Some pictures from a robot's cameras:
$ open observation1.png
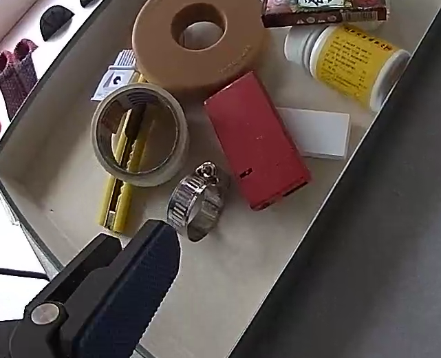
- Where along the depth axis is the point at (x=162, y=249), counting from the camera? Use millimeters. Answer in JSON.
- {"estimate_mm": 111}
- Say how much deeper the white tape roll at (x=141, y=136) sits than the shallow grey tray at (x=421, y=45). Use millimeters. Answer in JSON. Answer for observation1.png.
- {"estimate_mm": 62}
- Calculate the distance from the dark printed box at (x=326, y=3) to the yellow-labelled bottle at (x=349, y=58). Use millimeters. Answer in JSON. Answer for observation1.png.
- {"estimate_mm": 32}
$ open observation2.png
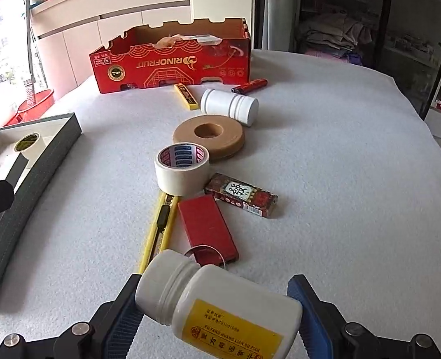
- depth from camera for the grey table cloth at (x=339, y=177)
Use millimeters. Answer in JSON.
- {"estimate_mm": 260}
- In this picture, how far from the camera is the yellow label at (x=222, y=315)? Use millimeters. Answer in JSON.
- {"estimate_mm": 76}
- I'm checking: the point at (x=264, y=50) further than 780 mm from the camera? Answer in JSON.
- {"estimate": false}
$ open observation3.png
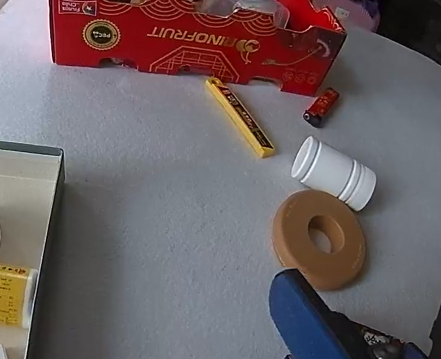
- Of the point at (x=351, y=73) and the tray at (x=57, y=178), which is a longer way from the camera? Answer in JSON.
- {"estimate": "point at (x=351, y=73)"}
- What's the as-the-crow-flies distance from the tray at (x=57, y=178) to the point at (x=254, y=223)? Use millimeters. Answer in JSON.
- {"estimate_mm": 148}
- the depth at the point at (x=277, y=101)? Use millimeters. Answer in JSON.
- {"estimate_mm": 380}
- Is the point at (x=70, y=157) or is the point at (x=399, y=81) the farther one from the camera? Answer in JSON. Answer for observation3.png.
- {"estimate": "point at (x=399, y=81)"}
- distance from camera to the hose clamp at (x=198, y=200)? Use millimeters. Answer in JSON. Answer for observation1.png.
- {"estimate_mm": 202}
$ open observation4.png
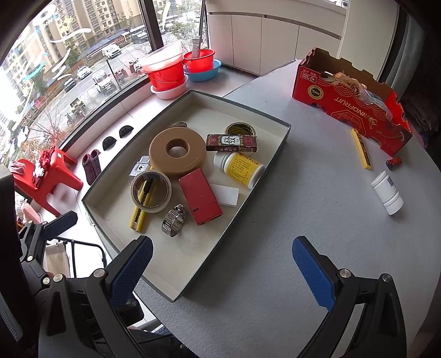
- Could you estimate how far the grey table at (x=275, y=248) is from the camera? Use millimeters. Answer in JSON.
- {"estimate_mm": 193}
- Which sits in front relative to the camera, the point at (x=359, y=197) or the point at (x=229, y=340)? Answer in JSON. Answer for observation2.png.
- {"estimate": "point at (x=229, y=340)"}
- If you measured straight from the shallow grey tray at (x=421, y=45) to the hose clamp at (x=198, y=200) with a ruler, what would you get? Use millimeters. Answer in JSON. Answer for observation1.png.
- {"estimate_mm": 132}
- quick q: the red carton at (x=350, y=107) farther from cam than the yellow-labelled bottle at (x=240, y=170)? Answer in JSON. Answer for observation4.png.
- {"estimate": true}
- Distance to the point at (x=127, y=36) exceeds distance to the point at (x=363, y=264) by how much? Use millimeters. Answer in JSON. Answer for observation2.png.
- {"estimate_mm": 331}
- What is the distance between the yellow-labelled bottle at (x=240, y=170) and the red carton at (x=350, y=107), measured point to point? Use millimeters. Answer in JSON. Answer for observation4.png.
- {"estimate_mm": 277}
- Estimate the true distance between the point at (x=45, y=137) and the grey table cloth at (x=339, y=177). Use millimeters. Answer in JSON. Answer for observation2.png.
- {"estimate_mm": 426}
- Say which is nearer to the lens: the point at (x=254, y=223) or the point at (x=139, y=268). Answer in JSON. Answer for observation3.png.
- {"estimate": "point at (x=139, y=268)"}
